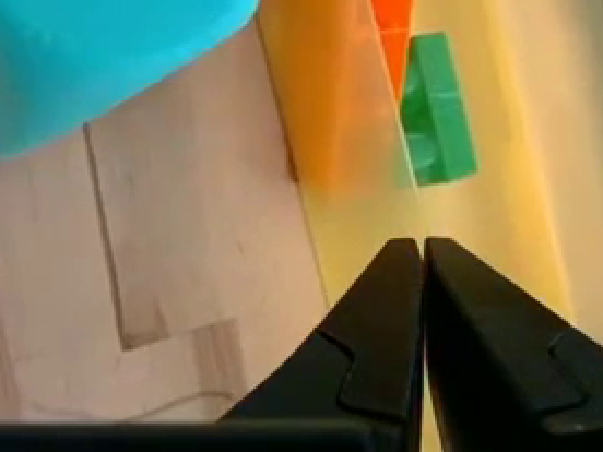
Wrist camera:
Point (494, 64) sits 38 cm from the camera.
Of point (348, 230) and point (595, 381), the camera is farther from point (348, 230).
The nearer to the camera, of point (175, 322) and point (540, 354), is point (540, 354).
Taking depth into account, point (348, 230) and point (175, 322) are 7 cm apart.
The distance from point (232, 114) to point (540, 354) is 22 cm.
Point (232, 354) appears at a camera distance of 27 cm.
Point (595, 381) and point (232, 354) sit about 21 cm from each other.
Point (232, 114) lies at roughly 27 cm from the camera.
